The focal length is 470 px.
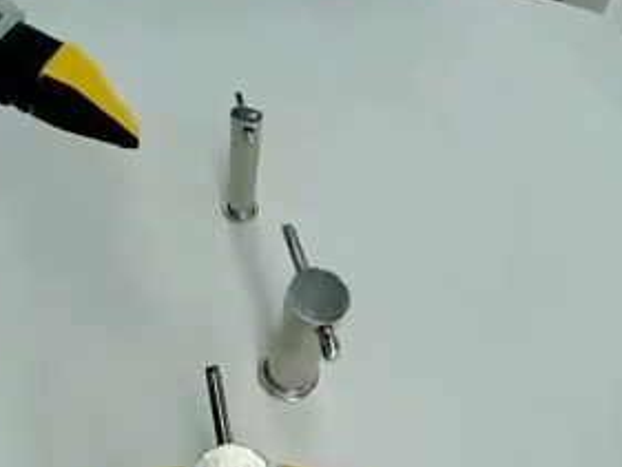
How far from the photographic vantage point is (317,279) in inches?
5.69

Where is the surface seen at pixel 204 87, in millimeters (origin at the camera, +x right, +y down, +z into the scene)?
(-71, -103, 312)

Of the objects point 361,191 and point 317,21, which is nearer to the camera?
point 361,191

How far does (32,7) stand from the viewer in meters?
0.378

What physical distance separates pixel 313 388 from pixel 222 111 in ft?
0.621

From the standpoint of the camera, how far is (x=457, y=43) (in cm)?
43.7

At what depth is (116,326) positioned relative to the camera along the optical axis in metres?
0.189

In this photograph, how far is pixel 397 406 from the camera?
7.55 inches

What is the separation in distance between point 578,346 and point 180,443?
0.215 meters

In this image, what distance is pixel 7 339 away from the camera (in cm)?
17.3

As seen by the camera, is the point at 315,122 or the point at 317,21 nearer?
the point at 315,122

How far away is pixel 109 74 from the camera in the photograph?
1.015ft

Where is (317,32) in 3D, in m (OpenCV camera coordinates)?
(0.013, -0.178, 0.392)

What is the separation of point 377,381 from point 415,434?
29 mm

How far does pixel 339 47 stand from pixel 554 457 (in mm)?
336

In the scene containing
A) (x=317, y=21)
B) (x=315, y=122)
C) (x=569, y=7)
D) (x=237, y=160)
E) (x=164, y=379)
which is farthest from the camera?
(x=569, y=7)

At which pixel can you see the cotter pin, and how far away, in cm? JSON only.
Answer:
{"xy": [220, 395], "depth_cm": 16.5}

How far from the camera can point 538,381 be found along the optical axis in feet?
0.696
